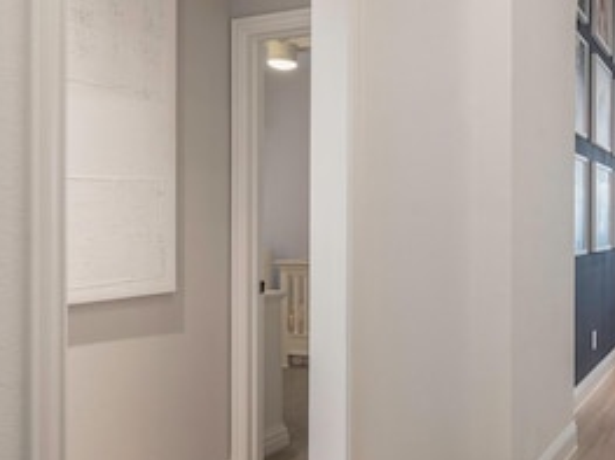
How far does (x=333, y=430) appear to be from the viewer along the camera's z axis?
1788 mm

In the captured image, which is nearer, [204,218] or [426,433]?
[426,433]

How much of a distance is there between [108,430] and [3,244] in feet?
5.94

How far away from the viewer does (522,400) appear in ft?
8.38

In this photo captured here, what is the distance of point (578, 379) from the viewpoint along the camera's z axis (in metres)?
4.07

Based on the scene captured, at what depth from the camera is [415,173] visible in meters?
2.10

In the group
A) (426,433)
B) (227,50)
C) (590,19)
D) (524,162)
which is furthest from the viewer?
(590,19)

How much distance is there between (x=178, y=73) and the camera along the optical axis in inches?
114

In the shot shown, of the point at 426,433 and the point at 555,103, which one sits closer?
the point at 426,433

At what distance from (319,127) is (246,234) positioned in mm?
1349

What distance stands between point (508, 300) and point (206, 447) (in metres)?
1.43

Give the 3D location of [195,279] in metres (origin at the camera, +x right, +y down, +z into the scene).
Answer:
(-0.42, 0.20, 2.98)

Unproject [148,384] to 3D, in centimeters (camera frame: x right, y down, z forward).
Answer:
(-57, 58, 280)

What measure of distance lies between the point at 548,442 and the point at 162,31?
228cm

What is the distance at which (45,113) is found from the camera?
1039mm

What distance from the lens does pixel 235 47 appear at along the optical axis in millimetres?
3102

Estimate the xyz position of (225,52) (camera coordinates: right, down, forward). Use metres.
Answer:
(-0.32, -0.75, 3.11)

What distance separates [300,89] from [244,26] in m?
3.04

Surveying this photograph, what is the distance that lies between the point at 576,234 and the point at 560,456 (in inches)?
54.7

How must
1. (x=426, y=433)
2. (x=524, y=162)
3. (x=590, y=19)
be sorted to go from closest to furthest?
1. (x=426, y=433)
2. (x=524, y=162)
3. (x=590, y=19)

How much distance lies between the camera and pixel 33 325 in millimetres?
1027

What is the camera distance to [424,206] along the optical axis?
2.15 m

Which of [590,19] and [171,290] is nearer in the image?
[171,290]
